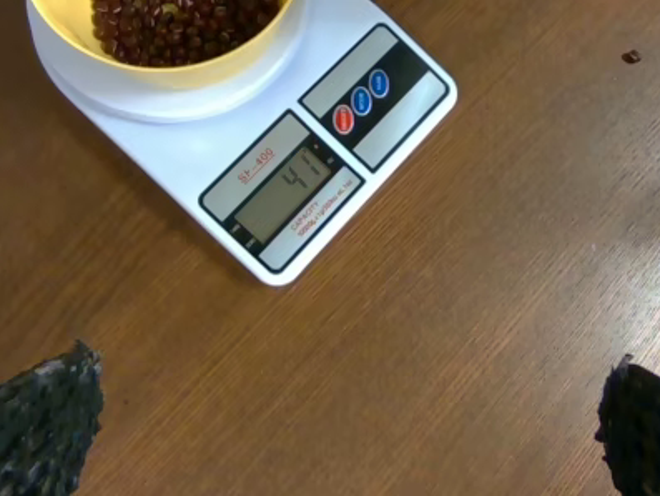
the scale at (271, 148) forward distance from tips along the gripper's axis:
19 centimetres
lateral correction for the scale:
Left
